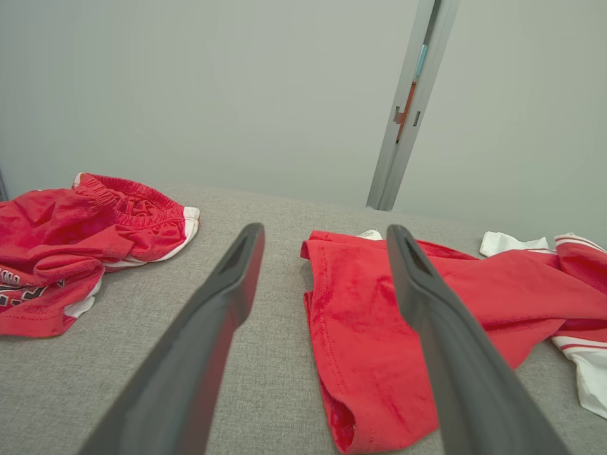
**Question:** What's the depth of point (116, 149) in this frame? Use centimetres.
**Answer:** 76.8 centimetres

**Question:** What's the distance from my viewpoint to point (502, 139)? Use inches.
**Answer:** 28.7 inches

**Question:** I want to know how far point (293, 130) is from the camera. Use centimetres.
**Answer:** 73.3 centimetres

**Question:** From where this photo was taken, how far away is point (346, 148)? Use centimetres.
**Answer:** 75.0 centimetres

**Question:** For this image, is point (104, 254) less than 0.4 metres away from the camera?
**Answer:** Yes

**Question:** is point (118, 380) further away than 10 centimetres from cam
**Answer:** Yes

